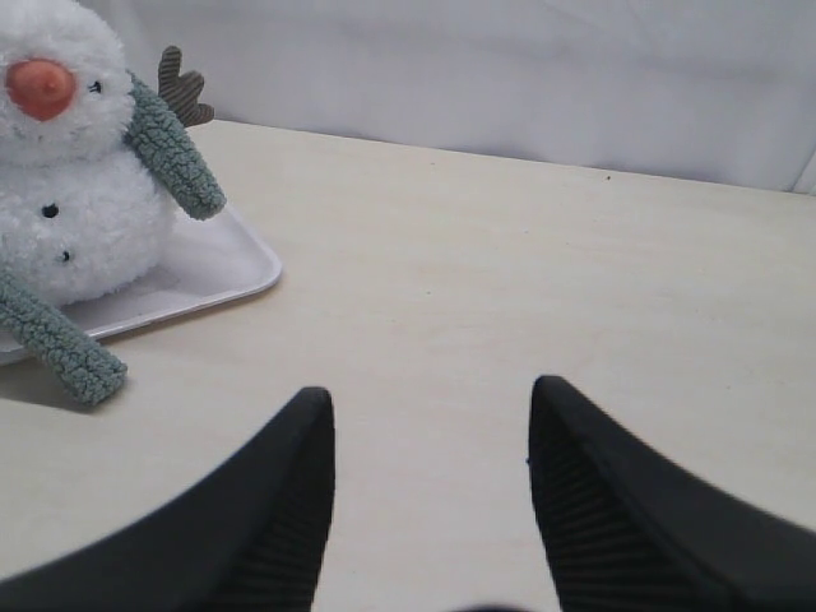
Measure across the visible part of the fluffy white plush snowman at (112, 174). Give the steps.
Actual size: about 15.5 cm
Edge pixels: (112, 31), (112, 290)
Size in pixels = 290 - 31 = 259 px
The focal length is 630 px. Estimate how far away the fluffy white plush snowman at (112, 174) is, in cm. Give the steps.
Depth = focal length * actual size / size in pixels = 630 * 15.5 / 259 = 37.7 cm
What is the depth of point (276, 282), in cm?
45.8
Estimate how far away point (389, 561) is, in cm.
28.8
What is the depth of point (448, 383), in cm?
38.8
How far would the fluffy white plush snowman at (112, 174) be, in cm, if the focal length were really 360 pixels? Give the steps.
Depth = focal length * actual size / size in pixels = 360 * 15.5 / 259 = 21.5 cm
